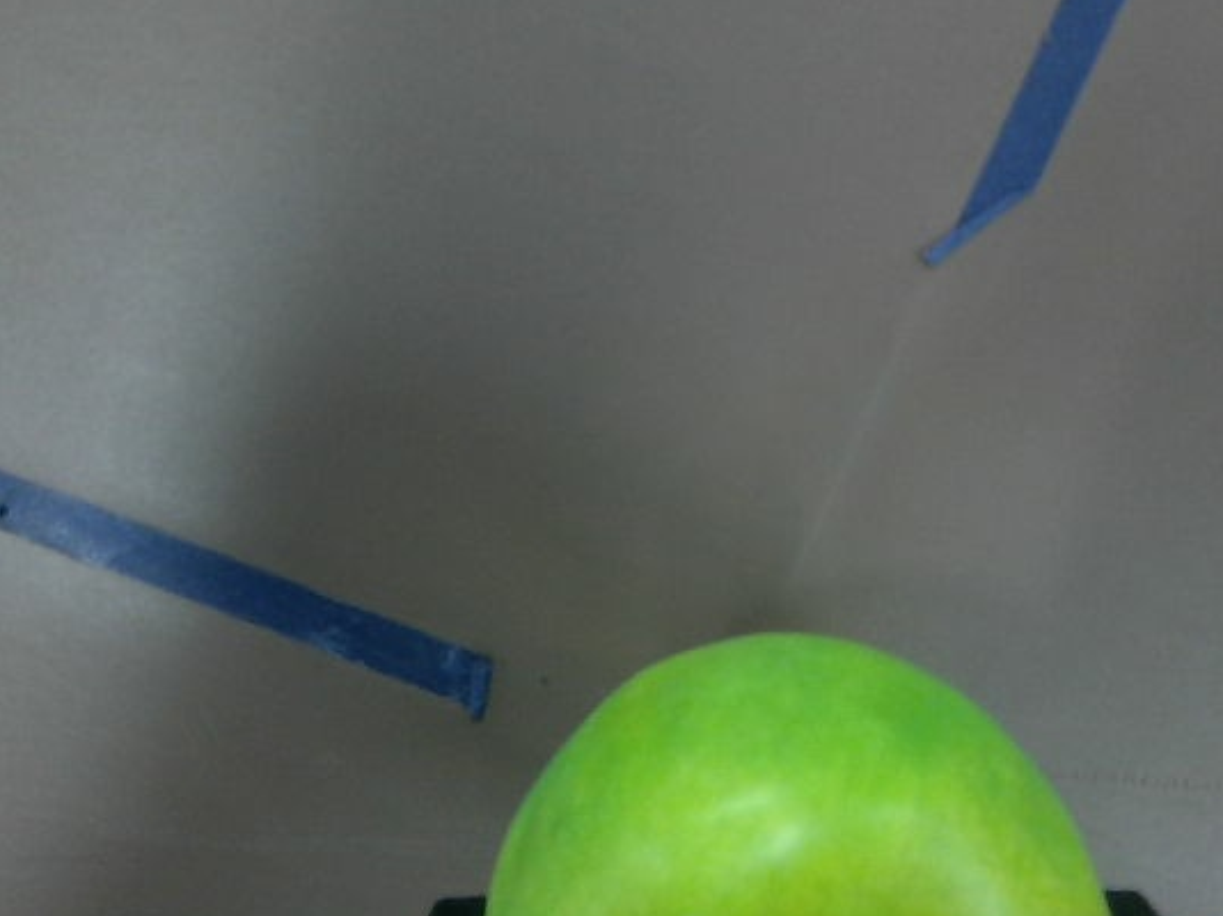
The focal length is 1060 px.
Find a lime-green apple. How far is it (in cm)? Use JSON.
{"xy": [788, 871], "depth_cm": 12.6}
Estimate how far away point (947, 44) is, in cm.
17.5
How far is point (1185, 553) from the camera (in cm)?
19.3
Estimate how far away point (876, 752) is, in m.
0.135
